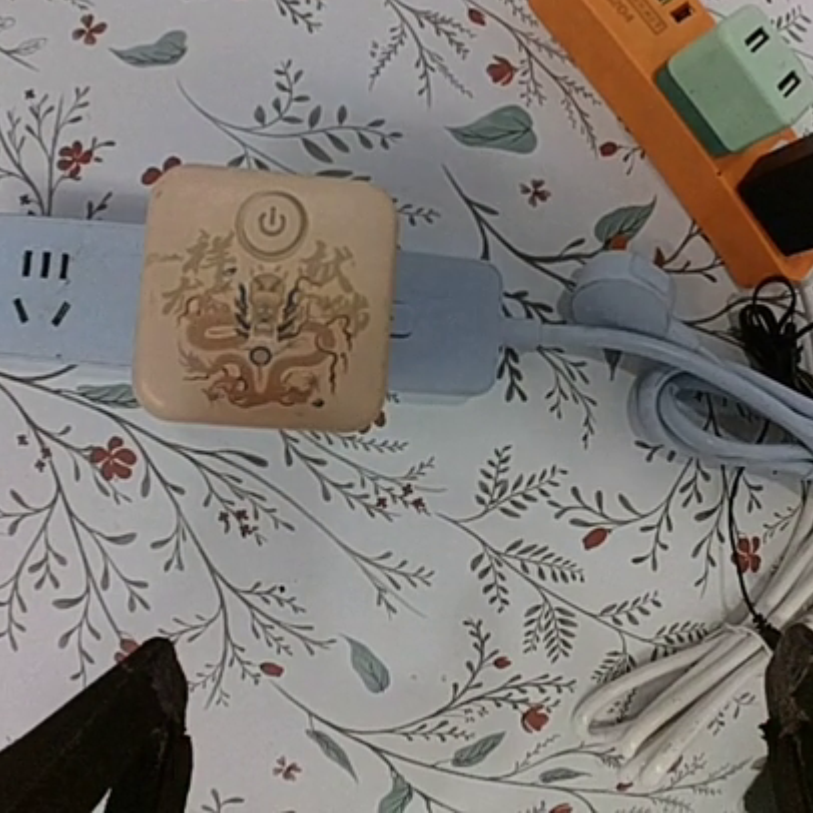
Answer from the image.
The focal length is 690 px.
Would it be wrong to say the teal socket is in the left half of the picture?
yes
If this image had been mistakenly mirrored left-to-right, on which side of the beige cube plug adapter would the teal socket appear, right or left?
left
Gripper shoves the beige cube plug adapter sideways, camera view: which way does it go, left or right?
left
